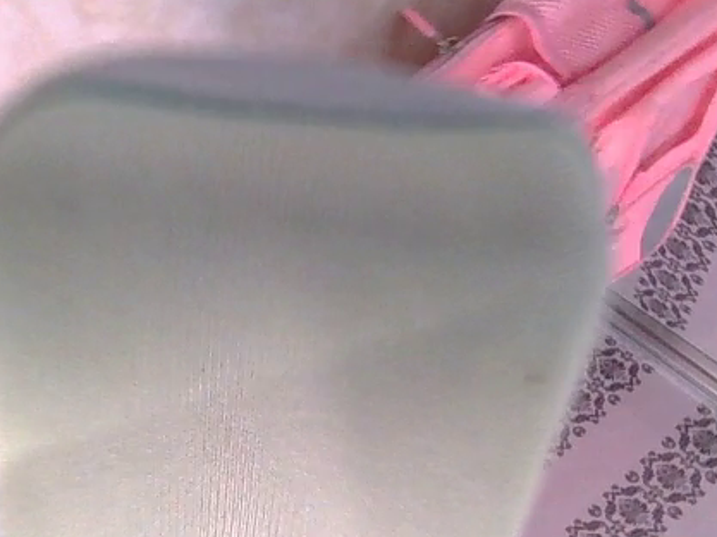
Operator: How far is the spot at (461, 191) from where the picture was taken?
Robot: Approx. 6.2 centimeters.
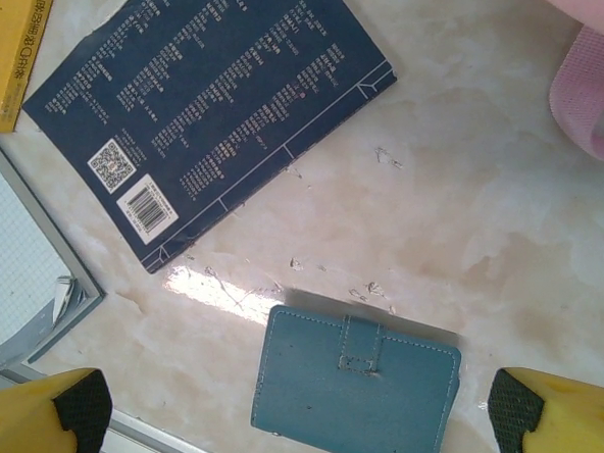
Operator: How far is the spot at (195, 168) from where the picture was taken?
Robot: Approx. 23.4 centimeters.
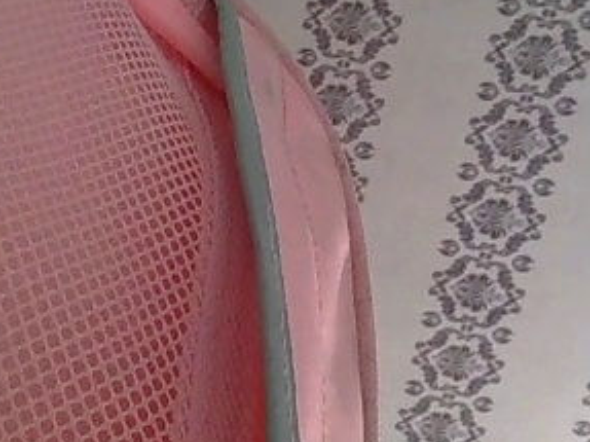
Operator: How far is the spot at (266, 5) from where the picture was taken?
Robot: Approx. 60.7 centimeters.
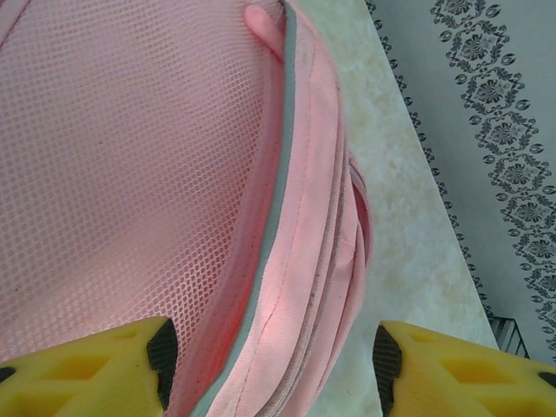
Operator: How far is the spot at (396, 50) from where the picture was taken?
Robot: Approx. 49.5 centimeters.
